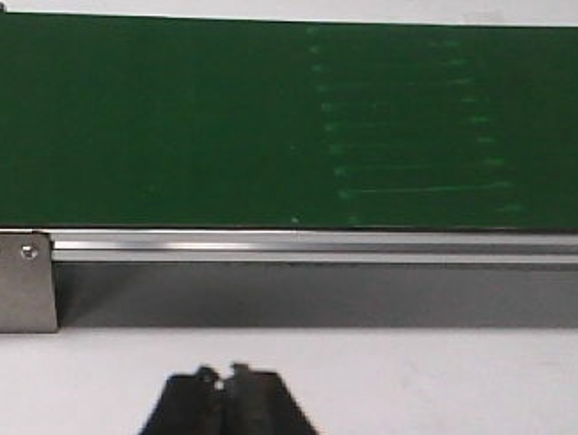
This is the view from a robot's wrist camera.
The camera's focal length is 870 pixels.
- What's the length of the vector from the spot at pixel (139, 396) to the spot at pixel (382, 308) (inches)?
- 5.0 in
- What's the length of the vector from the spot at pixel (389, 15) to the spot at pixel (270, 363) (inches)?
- 11.6 in
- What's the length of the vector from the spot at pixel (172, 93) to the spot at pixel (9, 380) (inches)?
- 6.0 in
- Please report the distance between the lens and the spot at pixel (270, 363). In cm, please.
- 40.1 cm
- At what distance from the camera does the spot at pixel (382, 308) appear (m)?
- 0.432 m
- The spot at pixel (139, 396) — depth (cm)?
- 38.0 cm
